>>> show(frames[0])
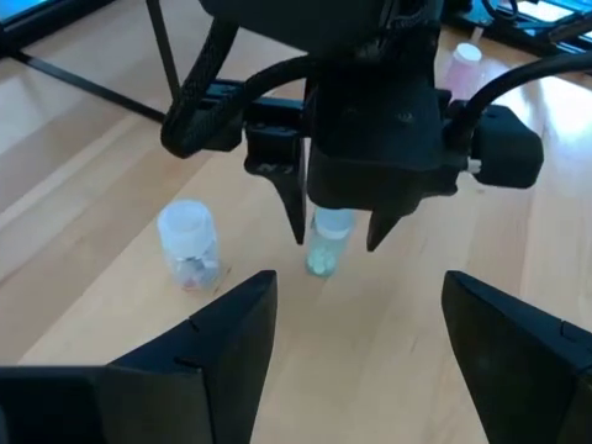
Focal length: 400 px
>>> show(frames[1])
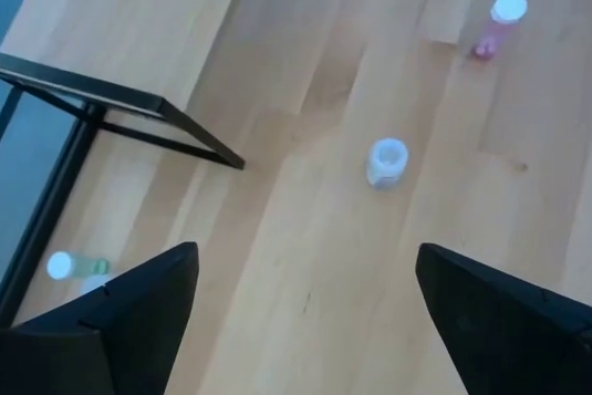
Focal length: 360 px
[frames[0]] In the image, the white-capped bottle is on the left.
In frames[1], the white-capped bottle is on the right.
